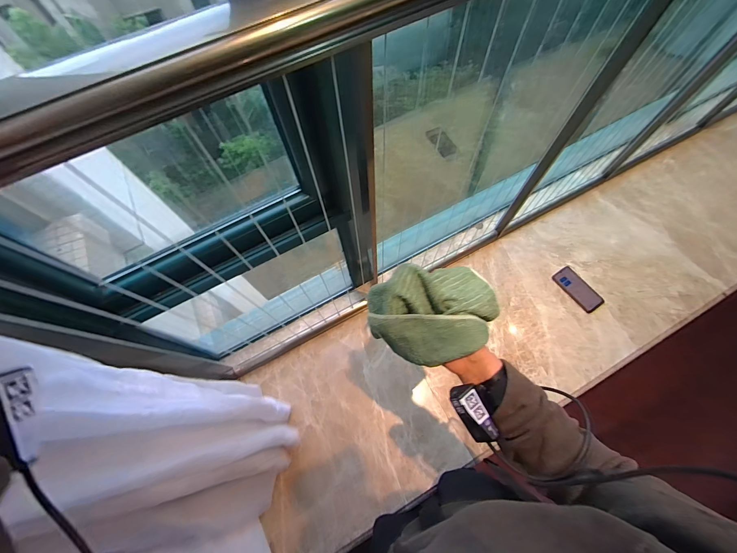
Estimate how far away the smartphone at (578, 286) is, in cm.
105.4
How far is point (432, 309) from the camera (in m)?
0.39
